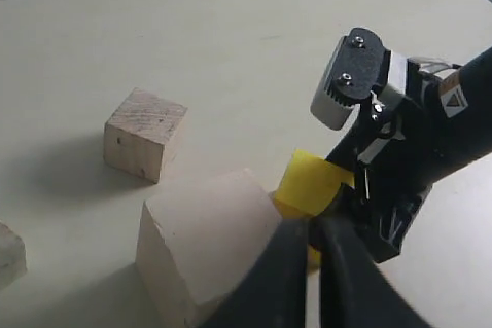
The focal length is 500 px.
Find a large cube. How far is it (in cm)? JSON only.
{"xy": [198, 237], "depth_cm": 32.0}
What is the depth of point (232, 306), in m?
0.079
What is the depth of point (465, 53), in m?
0.767
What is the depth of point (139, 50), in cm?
54.7
